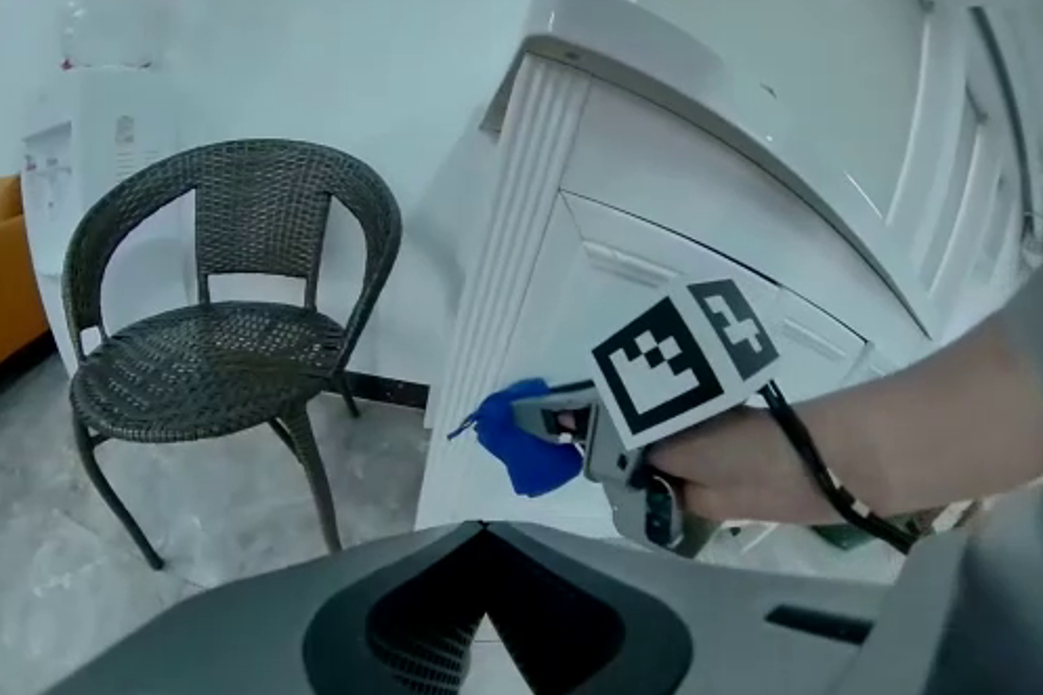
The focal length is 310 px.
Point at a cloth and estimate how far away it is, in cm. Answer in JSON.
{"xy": [517, 437], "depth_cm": 29.2}
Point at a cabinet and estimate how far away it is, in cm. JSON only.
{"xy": [701, 261], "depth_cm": 26.3}
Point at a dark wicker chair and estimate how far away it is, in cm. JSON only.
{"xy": [229, 332], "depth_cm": 42.7}
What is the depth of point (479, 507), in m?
0.45
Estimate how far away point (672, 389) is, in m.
0.14
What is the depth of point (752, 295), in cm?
28.6
